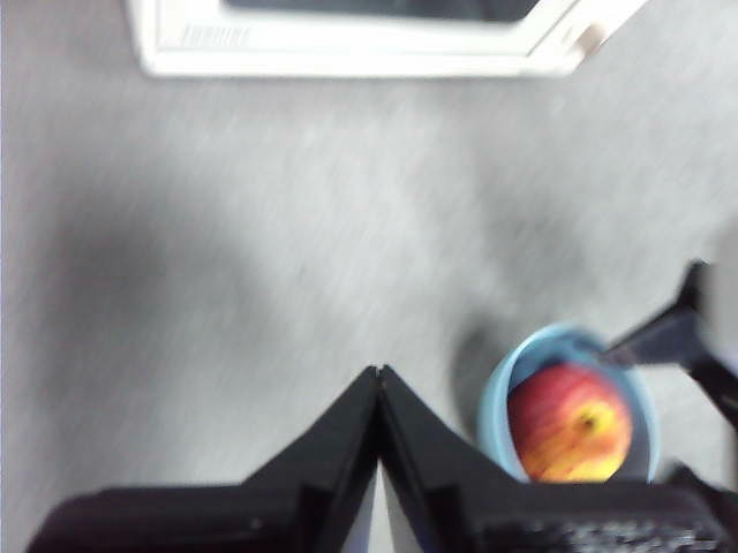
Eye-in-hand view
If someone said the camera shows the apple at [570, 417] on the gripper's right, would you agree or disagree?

agree

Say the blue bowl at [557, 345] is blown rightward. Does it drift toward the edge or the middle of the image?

the edge

